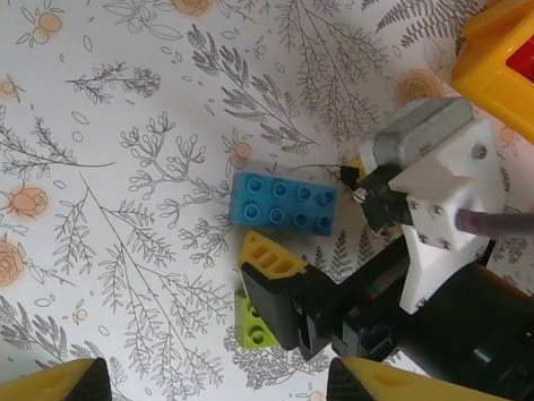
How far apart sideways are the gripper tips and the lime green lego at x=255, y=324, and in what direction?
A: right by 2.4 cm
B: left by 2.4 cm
A
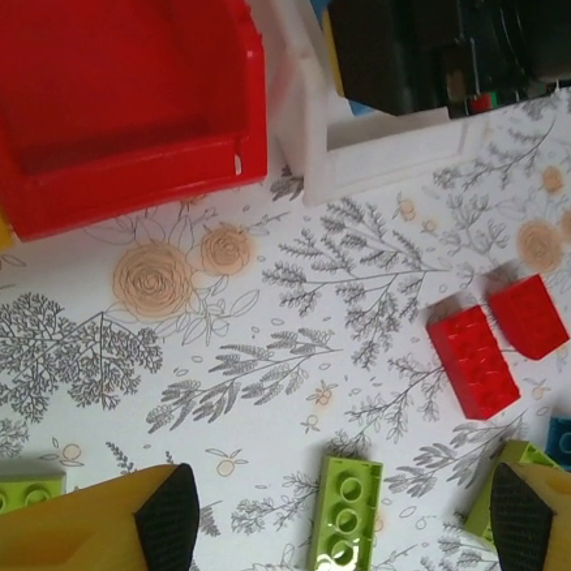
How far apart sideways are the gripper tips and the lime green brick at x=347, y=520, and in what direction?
right by 0.5 cm
